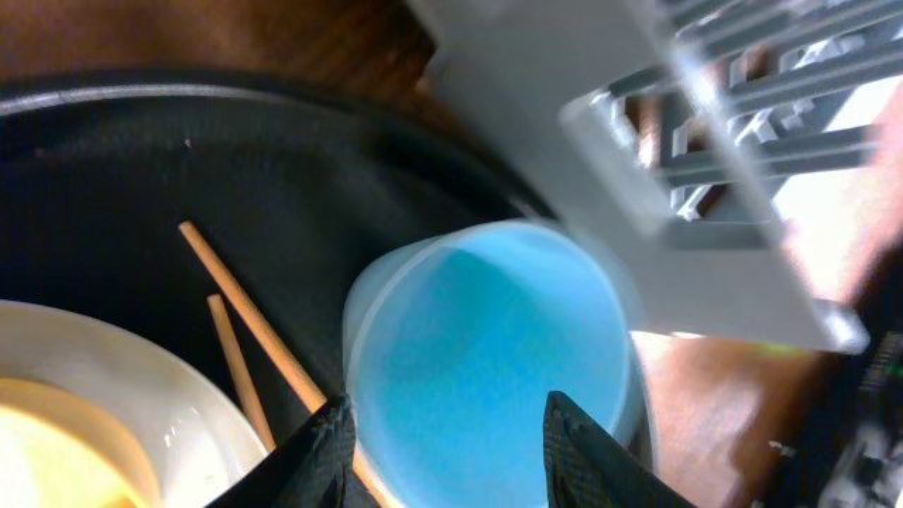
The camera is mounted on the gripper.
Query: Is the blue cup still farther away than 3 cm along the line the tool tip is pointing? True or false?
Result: True.
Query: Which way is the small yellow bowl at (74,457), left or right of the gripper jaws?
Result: Left.
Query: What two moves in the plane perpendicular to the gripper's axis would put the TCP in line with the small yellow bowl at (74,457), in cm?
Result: 12.5 cm to the left, 5.5 cm down.
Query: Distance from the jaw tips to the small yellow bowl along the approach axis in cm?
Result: 3.5 cm.
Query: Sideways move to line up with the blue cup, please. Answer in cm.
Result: 0.3 cm to the right.
